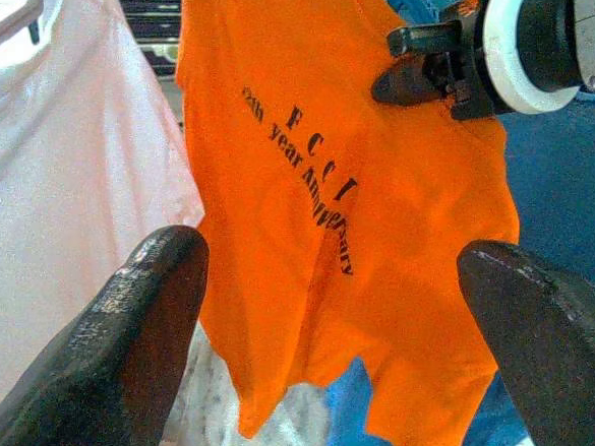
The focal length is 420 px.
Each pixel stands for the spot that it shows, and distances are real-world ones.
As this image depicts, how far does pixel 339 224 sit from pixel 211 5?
0.23 metres

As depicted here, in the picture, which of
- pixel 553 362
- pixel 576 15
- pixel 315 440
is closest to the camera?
pixel 553 362

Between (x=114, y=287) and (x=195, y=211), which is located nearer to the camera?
(x=114, y=287)

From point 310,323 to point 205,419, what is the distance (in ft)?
1.39

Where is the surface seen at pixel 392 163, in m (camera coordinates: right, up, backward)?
(0.070, 0.044, -0.302)

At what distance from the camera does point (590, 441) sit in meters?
0.06

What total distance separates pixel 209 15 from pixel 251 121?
0.331 feet

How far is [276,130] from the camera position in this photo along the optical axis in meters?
0.38

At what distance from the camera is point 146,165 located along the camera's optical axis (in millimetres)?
425

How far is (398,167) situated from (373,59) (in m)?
0.08

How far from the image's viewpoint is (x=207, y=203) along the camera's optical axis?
473mm

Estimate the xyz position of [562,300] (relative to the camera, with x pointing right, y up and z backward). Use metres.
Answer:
(0.045, -0.013, -0.068)

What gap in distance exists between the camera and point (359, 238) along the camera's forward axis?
1.215 ft

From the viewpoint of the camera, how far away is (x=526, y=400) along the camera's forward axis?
0.246ft

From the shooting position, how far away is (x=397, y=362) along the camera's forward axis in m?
0.39

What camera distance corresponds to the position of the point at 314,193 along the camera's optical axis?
378 mm

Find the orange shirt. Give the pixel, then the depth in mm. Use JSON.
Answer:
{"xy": [329, 190], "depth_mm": 364}

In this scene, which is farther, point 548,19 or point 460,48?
point 460,48
